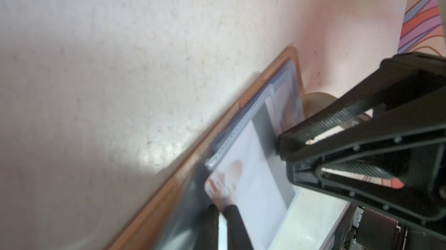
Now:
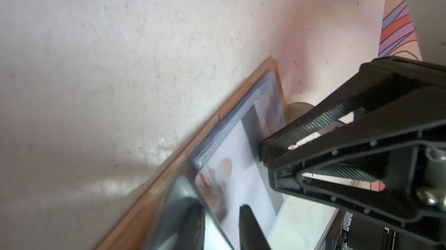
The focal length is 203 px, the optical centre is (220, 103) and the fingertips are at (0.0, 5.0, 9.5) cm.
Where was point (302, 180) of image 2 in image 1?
[321, 174]
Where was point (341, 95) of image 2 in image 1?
[363, 90]
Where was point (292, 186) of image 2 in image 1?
[310, 180]
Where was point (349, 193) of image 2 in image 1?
[369, 189]
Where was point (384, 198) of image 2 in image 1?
[404, 195]
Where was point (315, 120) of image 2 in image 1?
[335, 115]
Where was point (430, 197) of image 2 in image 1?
out of view
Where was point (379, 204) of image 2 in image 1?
[399, 201]
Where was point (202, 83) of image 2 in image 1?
[227, 68]
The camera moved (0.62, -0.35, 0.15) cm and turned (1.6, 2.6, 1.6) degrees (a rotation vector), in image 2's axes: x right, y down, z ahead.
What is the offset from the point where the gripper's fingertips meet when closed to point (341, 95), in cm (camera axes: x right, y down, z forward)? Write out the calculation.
Same point in image 1: (363, 90)
Lens distortion: small
Without the rotation = (363, 90) rotated by (-1.6, -2.6, -1.6) degrees = (349, 92)
Parallax in x = 349 - 341 = 8 px, too small to triangulate
Estimated depth ≈ 12.0 cm
Right of the camera = (x - centre x) × depth / focal length = (341 - 220) × 12.0 / 203 = 7.2 cm
Down from the camera = (y - centre y) × depth / focal length = (95 - 103) × 12.0 / 203 = -0.5 cm
Offset = (right, down, depth) - fingertips = (7.2, -0.5, 12.0) - (0.0, 5.0, 9.5) = (7.2, -5.5, 2.5) cm
If I closed now, would that point be between the fingertips? no
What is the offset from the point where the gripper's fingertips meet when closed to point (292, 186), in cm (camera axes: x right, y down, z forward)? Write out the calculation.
Same point in image 1: (310, 180)
Lens distortion: small
Without the rotation = (310, 180) rotated by (-1.6, -2.6, -1.6) degrees = (302, 183)
Parallax in x = 302 - 292 = 10 px
Pixels from centre = 302 - 220 = 82 px
Depth = (focal length × move right - pixels from centre × move ahead) / parallax = (203 × 0.62 - 82 × 0.15) / 10 = (125.86 - 12.3) / 10 = 113.56 / 10 = 11.4 cm
Right of the camera ≈ 4.0 cm
Down from the camera ≈ 4.4 cm
Offset = (right, down, depth) - fingertips = (4.0, 4.4, 11.4) - (0.0, 5.0, 9.5) = (4.0, -0.6, 1.9) cm
If I closed now, would that point be between the fingertips? no
